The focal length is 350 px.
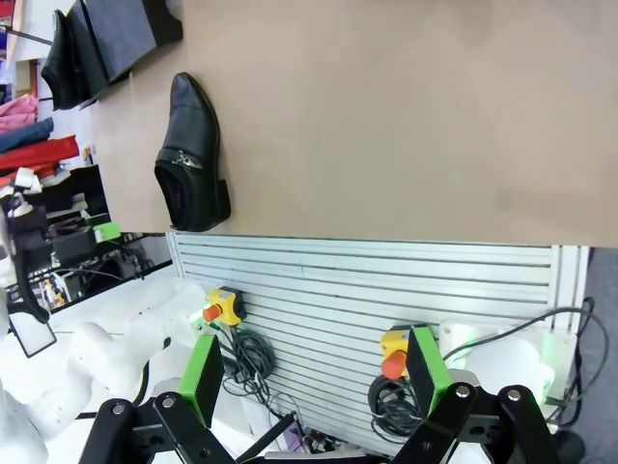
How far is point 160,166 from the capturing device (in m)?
0.519

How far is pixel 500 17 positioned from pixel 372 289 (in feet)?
1.627

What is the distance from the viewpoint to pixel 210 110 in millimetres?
532

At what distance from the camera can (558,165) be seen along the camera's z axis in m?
0.285

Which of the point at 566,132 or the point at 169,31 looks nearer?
the point at 566,132

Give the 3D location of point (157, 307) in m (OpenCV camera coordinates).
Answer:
(-0.411, 0.190, 0.884)

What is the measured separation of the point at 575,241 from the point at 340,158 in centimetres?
29.8

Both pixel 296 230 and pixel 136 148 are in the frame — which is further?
pixel 136 148

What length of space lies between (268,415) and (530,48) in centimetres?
109.5

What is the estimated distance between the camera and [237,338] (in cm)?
90.8

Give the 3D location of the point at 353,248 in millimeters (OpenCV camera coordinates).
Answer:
(81, 20, 635)

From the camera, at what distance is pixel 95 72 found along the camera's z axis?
628mm

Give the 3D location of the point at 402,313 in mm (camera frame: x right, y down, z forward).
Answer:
(170, 138, 616)

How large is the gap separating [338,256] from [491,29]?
1.558ft

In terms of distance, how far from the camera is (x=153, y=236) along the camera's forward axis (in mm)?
2781

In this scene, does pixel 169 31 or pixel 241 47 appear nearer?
pixel 241 47

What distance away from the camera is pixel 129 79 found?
2.202 feet

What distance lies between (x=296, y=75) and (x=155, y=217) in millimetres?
498

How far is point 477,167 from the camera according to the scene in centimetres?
34.0

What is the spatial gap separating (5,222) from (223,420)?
3.100ft

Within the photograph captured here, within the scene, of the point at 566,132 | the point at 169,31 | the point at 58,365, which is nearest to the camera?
the point at 566,132

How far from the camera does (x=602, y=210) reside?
267mm

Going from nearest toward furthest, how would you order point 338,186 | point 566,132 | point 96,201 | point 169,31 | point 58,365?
point 566,132, point 338,186, point 169,31, point 58,365, point 96,201
